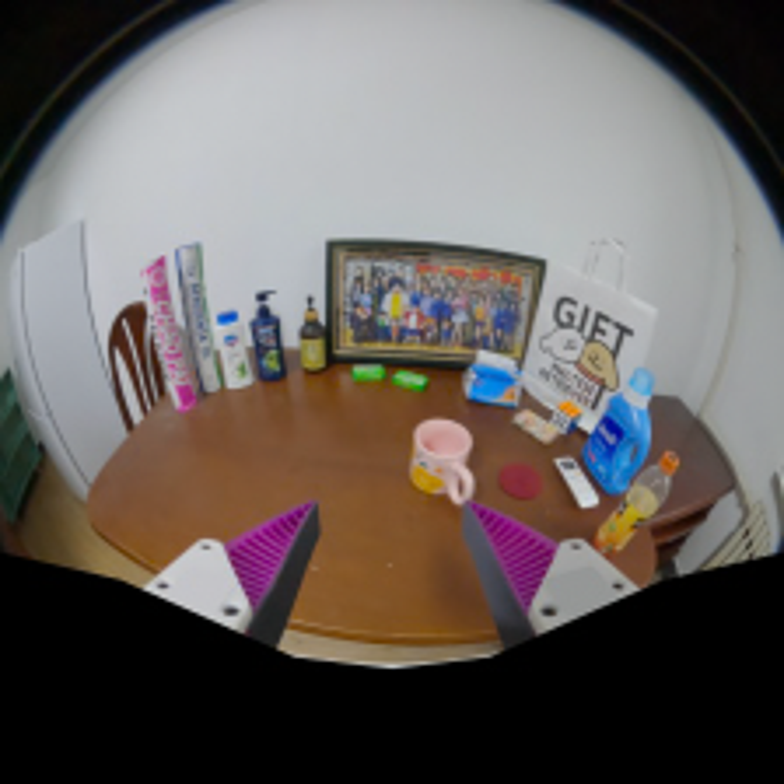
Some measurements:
Where would the pink cup be in the camera's coordinate system (x right, y down, z forward)? Give x, y, z in centimetres. 8.9, 10.2, 54.9
